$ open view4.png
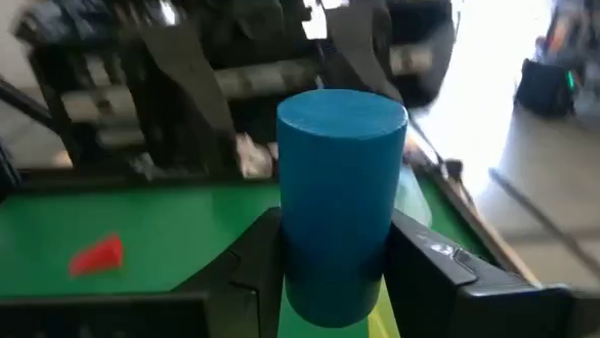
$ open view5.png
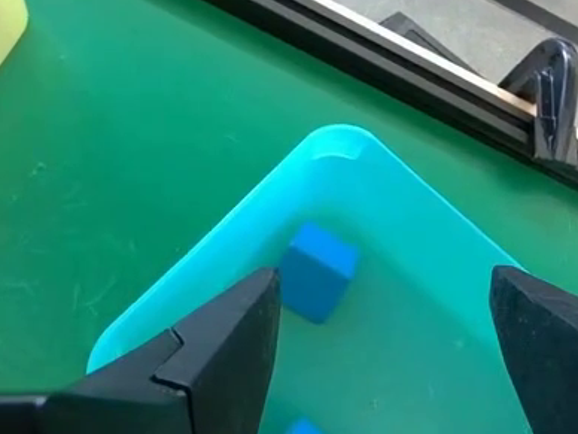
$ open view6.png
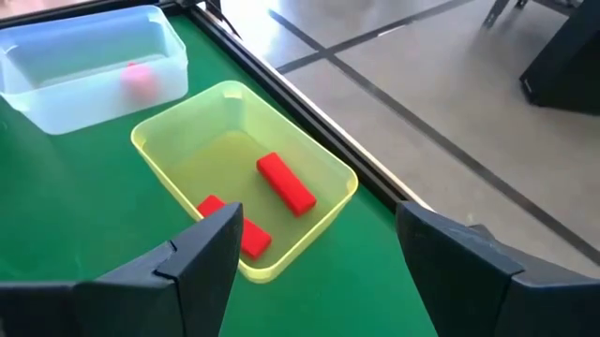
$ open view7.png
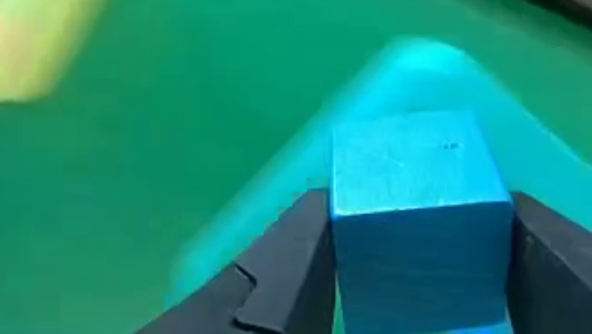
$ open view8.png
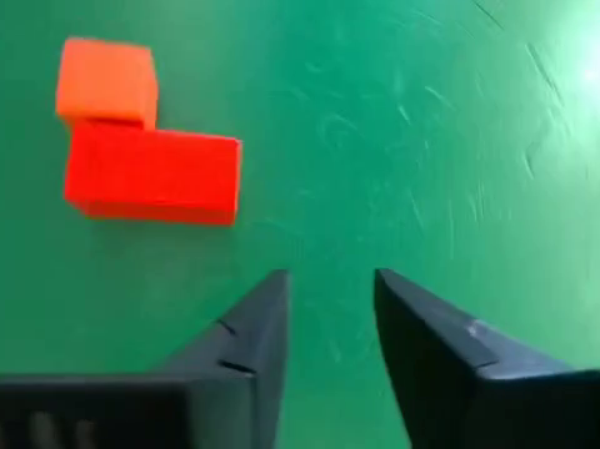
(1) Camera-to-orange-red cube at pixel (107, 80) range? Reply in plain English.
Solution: Estimated at 14.0 centimeters.
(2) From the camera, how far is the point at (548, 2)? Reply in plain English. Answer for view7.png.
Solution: Around 26.5 centimeters.
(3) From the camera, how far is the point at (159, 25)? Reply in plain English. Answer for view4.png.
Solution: It's roughly 12.4 centimeters from the lens.
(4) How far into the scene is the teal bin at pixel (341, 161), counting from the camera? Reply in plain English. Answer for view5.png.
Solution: I'd say 19.2 centimeters.
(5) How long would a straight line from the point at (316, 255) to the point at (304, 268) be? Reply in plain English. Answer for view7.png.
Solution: Looks like 0.6 centimeters.
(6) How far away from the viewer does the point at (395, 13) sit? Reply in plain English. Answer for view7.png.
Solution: Around 27.5 centimeters.
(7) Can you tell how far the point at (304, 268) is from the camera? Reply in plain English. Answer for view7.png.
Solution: The point at (304, 268) sits about 7.6 centimeters away.
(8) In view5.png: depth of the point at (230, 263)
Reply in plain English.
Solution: Depth: 19.3 centimeters.
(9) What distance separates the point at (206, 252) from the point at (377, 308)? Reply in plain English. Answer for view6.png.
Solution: 23.9 centimeters
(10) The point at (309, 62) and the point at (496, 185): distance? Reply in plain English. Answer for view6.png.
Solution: Around 124.3 centimeters, point to point.
